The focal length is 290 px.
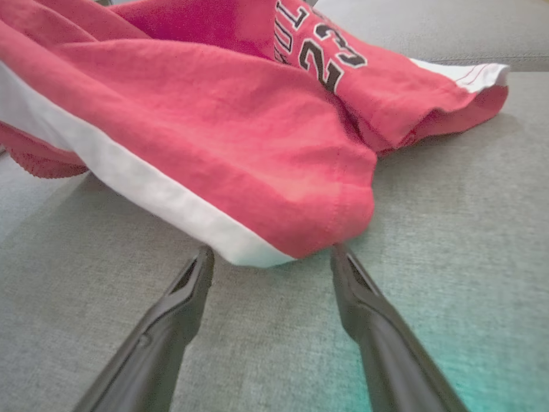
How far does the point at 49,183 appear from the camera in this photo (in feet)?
0.731

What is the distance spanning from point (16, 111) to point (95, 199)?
0.244 feet

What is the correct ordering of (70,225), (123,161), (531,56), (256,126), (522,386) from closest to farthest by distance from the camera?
(522,386)
(123,161)
(256,126)
(70,225)
(531,56)

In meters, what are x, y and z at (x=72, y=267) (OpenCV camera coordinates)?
(-0.106, 0.032, 0.146)

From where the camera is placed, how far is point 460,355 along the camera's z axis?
8.9 cm

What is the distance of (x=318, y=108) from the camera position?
0.522ft

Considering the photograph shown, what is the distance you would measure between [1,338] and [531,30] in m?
0.676

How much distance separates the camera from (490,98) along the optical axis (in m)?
0.180

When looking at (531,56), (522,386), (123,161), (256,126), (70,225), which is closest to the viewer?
(522,386)

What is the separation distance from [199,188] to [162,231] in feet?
0.193

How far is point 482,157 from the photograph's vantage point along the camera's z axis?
0.521ft

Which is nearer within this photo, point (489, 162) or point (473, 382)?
point (473, 382)

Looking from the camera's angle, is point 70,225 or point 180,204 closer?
point 180,204

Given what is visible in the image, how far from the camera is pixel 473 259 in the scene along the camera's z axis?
0.112 meters

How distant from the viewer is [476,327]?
0.094 m

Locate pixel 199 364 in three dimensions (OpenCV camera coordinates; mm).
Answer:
(-27, 58, 100)

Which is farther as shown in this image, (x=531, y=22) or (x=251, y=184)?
(x=531, y=22)

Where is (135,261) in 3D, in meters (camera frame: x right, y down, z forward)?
(-0.069, 0.028, 0.141)

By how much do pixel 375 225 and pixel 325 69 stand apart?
0.287 ft

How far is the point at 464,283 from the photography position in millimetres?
106

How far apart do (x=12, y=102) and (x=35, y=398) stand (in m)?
0.124

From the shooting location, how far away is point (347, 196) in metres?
0.122

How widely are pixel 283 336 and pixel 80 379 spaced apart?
0.266ft
